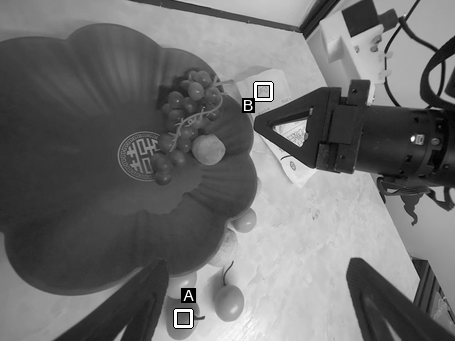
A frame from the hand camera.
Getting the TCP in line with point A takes 2.6 inches left and 4.6 inches down.
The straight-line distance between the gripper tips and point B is 12.1 inches.
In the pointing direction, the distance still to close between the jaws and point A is 1.5 inches.
